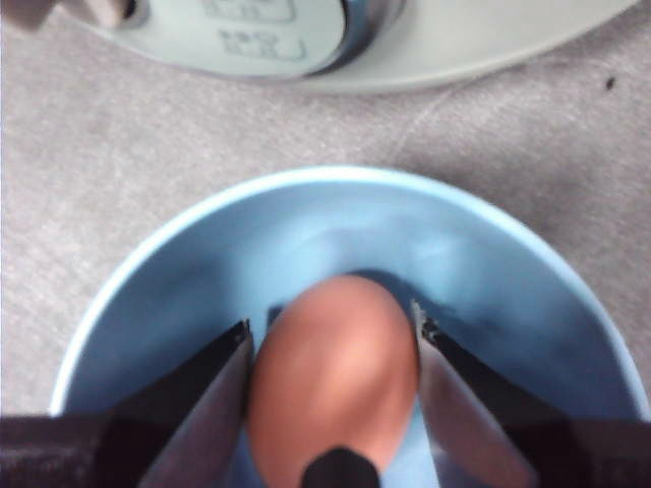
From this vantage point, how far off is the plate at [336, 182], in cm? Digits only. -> 9.8
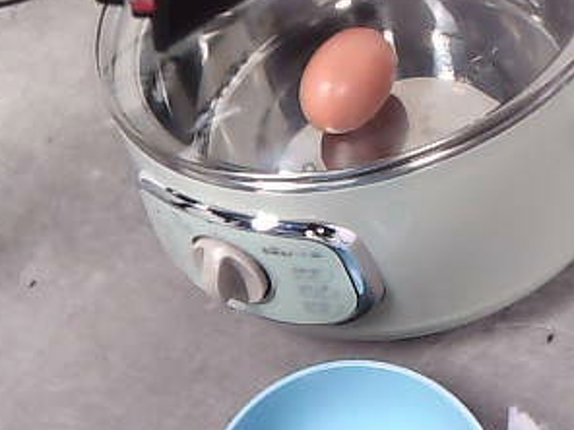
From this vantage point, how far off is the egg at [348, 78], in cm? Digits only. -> 43.5
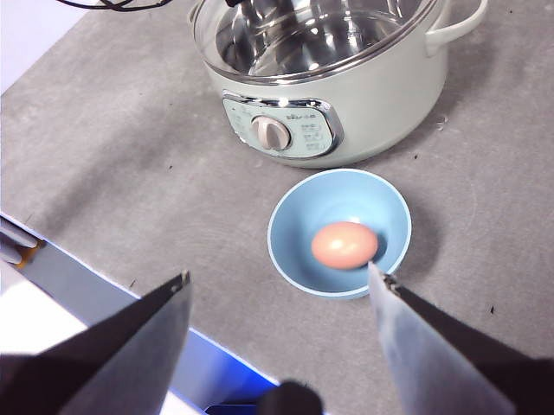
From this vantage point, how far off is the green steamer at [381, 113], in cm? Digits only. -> 35.0
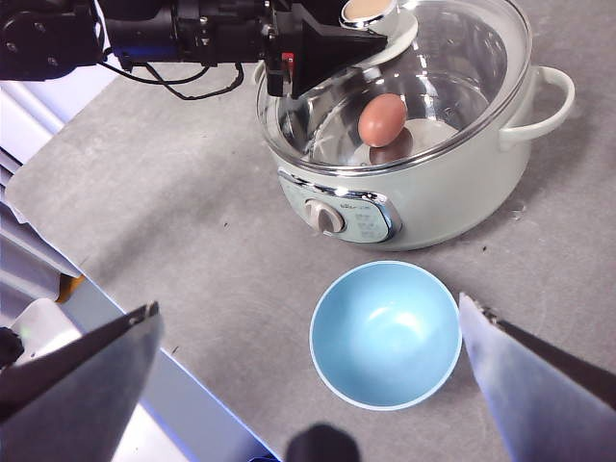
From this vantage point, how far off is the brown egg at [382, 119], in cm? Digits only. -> 42.1
